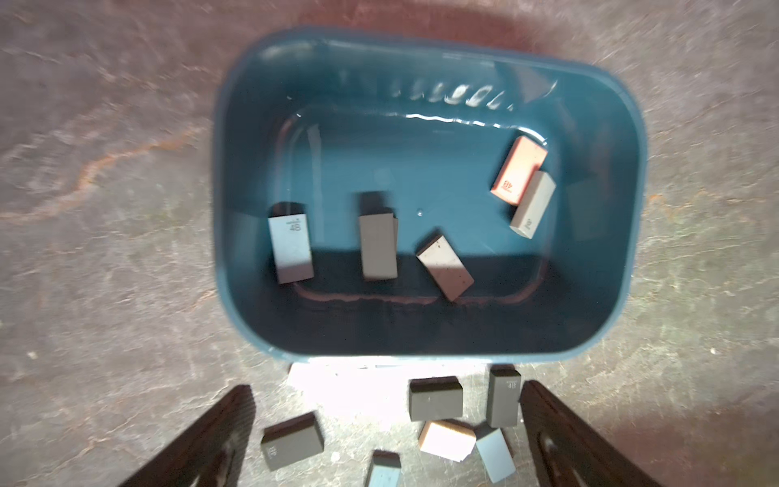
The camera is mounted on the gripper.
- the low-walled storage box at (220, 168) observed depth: 135 millimetres.
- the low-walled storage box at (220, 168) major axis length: 245 millimetres.
